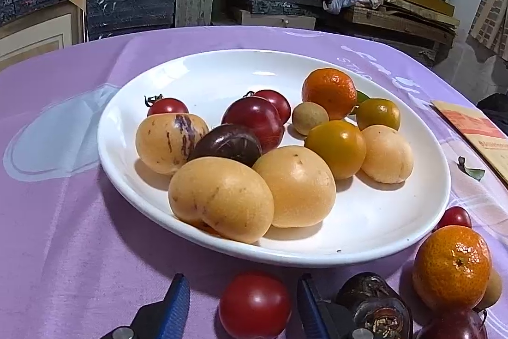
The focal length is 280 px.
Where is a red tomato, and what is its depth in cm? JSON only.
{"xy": [254, 309], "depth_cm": 10.6}
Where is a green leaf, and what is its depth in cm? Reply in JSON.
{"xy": [477, 174], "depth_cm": 21.9}
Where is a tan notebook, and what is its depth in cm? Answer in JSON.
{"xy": [472, 119], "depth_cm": 30.8}
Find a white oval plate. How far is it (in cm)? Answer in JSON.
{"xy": [372, 221], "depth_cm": 16.2}
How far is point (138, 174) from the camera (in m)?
0.161
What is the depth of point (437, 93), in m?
0.377
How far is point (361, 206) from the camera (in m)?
0.172
